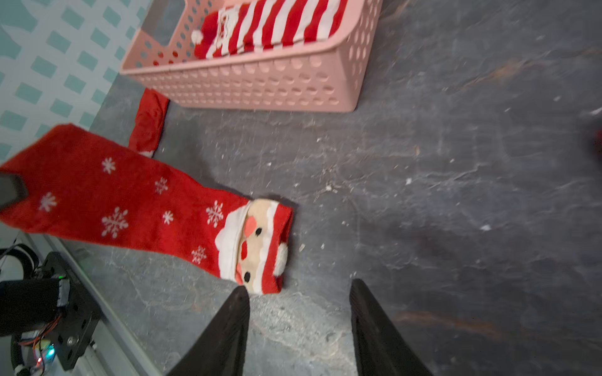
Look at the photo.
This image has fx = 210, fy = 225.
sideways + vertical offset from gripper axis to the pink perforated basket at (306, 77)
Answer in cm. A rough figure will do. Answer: right: 1 / up: 8
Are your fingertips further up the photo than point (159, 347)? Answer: yep
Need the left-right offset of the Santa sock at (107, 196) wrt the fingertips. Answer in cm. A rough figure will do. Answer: left: 16
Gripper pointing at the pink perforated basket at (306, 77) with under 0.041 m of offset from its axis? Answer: nope
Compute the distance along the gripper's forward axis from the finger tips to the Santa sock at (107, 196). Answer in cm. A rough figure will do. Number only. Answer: 9
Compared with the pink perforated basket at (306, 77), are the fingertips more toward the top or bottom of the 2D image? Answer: bottom
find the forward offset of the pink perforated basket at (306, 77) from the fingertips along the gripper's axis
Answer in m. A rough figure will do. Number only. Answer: 0.12
